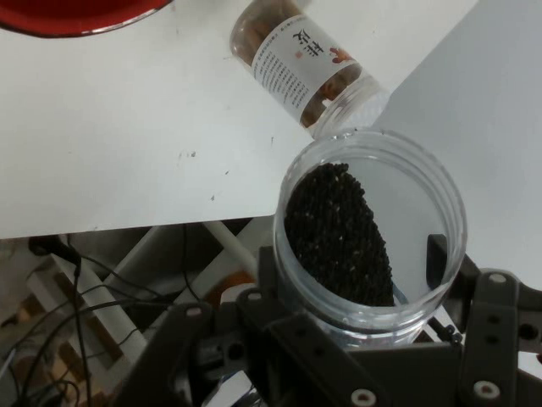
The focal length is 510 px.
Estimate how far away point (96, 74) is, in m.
0.333
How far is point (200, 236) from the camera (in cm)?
151.2
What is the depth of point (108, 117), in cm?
37.3
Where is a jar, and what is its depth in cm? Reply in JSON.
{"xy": [323, 86], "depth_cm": 36.6}
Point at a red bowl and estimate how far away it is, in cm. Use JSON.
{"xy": [47, 19], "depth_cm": 20.4}
